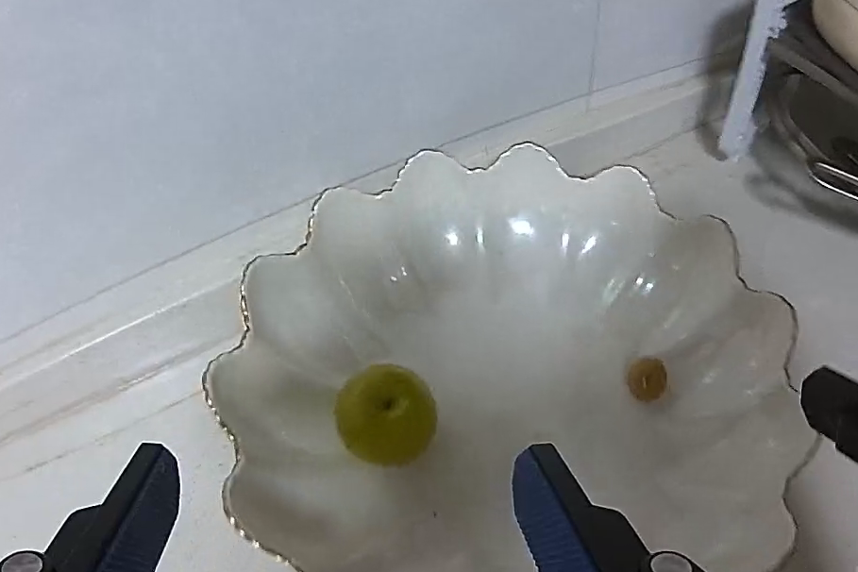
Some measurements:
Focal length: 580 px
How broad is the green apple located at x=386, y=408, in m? 0.047 m
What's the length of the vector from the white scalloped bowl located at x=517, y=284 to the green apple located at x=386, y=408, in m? 0.128 m
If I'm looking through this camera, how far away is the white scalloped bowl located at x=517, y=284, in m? 0.334 m
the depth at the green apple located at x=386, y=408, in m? 0.255 m
